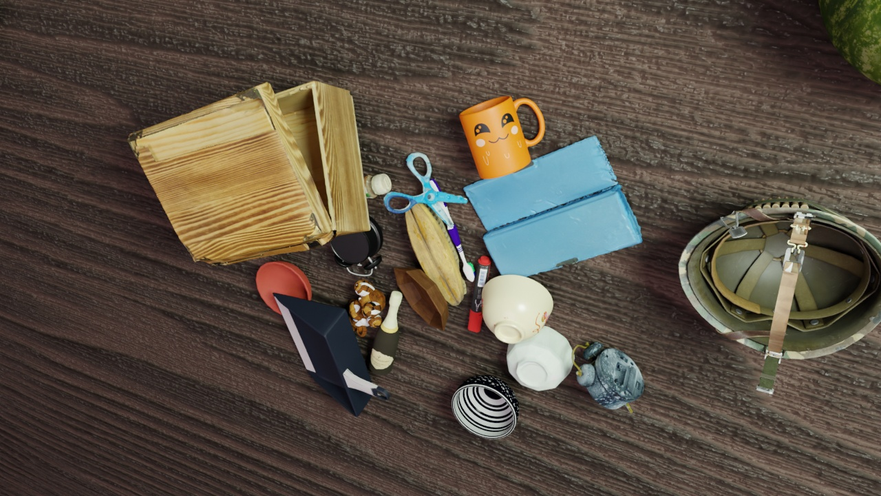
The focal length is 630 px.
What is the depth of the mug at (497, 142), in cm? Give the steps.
Endpoints: (469, 147), (544, 120)
True size ≈ 11.4 cm
Apparent size = √((544 − 469)² + (147 − 120)²) = 80 px
Distance from the camera = focal length × true size / apparent size = 630 × 11.4 / 80 = 89.8 cm
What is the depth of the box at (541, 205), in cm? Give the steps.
Endpoints: (484, 241), (620, 187)
True size ≈ 22.1 cm
Apparent size = √((620 − 484)² + (241 − 187)²) = 146 px
Distance from the camera = focal length × true size / apparent size = 630 × 22.1 / 146 = 95.4 cm
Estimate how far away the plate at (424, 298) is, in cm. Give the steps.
Endpoints: (401, 268), (442, 329)
True size ≈ 12.7 cm
Apparent size = √((442 − 401)² + (329 − 268)²) = 73 px
Distance from the camera = focal length × true size / apparent size = 630 × 12.7 / 73 = 109.6 cm
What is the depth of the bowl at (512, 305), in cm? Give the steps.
Endpoints: (481, 309), (553, 309)
True size ≈ 11.4 cm
Apparent size = 553 − 481 = 72 px
Distance from the camera = focal length × true size / apparent size = 630 × 11.4 / 72 = 99.8 cm
